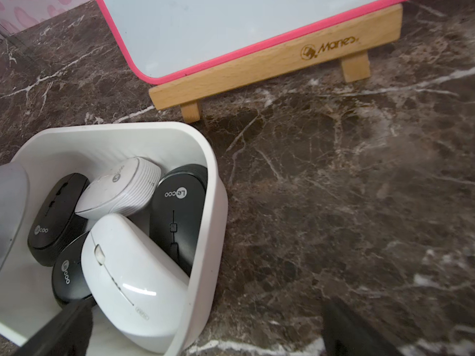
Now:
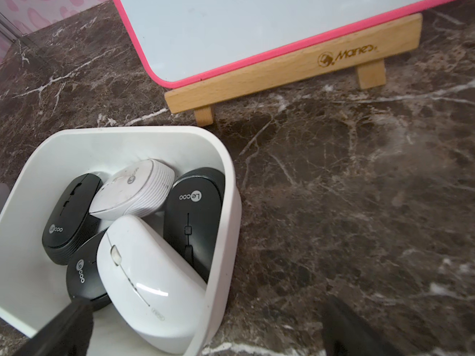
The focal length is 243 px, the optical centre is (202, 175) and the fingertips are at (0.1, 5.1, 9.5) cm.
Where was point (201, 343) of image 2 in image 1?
[183, 341]
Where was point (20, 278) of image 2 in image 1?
[6, 281]
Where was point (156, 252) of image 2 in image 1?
[140, 250]
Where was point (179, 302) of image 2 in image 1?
[163, 300]
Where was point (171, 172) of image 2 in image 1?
[158, 170]
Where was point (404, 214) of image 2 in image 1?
[388, 206]
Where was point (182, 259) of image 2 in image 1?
[167, 256]
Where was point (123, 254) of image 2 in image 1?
[107, 254]
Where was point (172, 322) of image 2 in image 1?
[156, 320]
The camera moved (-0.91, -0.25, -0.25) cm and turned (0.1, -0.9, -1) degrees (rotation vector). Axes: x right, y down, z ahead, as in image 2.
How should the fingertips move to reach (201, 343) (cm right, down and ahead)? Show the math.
Match in image 1: (183, 341)
Lens distortion: small
Corrected for the turn = (183, 341) rotated by (-0.1, 0.9, 1) degrees = (184, 341)
Parallax in x = 184 - 201 = -17 px
Pixels from centre = 184 - 202 = -18 px
Depth = (focal length * move right - pixels from centre * move ahead) / parallax = (243 * (-0.91) - (-18) * (-0.25)) / (-17) = (-221.13 - 4.5) / (-17) = -225.63 / (-17) = 13.3 cm
Right of the camera ~ 0.0 cm
Down from the camera ~ 8.6 cm
From the fingertips = (right, down, depth) - fingertips = (0.0, 8.6, 13.3) - (0.1, 5.1, 9.5) = (-0.1, 3.5, 3.8) cm
If I closed now, would that point be between the fingertips? no
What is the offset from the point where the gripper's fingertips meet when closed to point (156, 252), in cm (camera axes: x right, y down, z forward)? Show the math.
Match in image 1: (140, 250)
Lens distortion: small
Corrected for the turn = (140, 250) rotated by (-0.1, 0.9, 1) degrees = (143, 249)
Parallax in x = 143 - 156 = -13 px
Pixels from centre = 143 - 202 = -59 px
Depth = (focal length * move right - pixels from centre * move ahead) / parallax = (243 * (-0.91) - (-59) * (-0.25)) / (-13) = (-221.13 - 14.75) / (-13) = -235.88 / (-13) = 18.1 cm
Right of the camera ~ -3.4 cm
Down from the camera ~ 5.4 cm
From the fingertips = (right, down, depth) - fingertips = (-3.4, 5.4, 18.1) - (0.1, 5.1, 9.5) = (-3.5, 0.3, 8.6) cm
If I closed now, would that point be between the fingertips? no
